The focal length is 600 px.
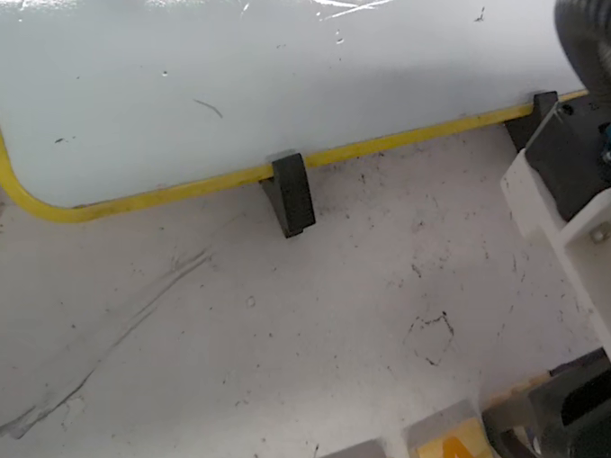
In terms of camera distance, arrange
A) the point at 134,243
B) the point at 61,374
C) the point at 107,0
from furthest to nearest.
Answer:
the point at 134,243, the point at 61,374, the point at 107,0

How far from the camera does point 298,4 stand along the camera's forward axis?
254mm

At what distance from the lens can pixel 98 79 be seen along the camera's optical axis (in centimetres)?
24.5

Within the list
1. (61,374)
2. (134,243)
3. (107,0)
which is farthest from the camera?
(134,243)

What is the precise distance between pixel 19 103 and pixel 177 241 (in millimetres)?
81

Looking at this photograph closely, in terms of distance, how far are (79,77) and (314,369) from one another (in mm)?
146

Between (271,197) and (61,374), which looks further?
(271,197)

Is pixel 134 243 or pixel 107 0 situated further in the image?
pixel 134 243

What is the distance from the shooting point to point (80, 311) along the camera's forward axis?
268 millimetres

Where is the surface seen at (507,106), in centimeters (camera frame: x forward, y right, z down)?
(29.4, 10.3, -5.9)

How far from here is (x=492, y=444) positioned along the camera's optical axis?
26.3 cm

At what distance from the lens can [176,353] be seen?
268 mm

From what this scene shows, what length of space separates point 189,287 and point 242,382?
0.045 m

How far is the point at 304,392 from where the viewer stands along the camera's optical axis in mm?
269

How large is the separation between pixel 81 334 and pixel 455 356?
16.1 cm

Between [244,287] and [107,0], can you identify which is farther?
[244,287]

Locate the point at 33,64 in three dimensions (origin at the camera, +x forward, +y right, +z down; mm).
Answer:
(238, -98, -58)

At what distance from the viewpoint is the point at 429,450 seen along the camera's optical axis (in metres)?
0.253

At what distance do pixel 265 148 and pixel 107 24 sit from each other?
2.99 inches

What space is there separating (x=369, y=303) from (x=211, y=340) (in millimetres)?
71

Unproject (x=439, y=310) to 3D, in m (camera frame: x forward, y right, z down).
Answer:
(0.287, 0.065, 0.036)

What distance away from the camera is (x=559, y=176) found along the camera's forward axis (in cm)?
18.5

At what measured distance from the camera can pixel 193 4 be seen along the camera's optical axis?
24.4 centimetres
